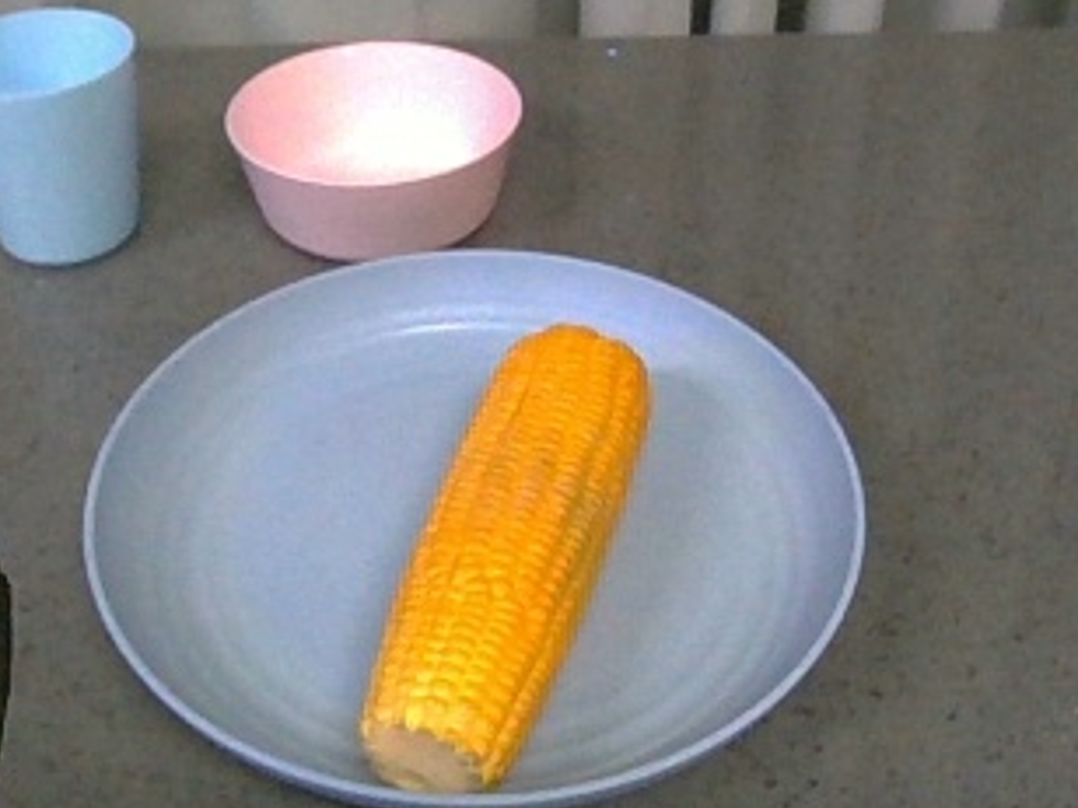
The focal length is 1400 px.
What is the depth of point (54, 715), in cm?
36.9
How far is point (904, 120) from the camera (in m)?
0.636
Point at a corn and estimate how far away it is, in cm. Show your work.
Position in the image: (509, 547)
Edges: (422, 528), (590, 597)
Apparent size = sqrt((590 - 422)**2 + (597 - 528)**2) = 182 px
Physical size ~ 4.7 cm
Distance from the camera = focal length * physical size / apparent size = 1400 * 4.7 / 182 = 36.2 cm
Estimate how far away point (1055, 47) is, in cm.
70.1
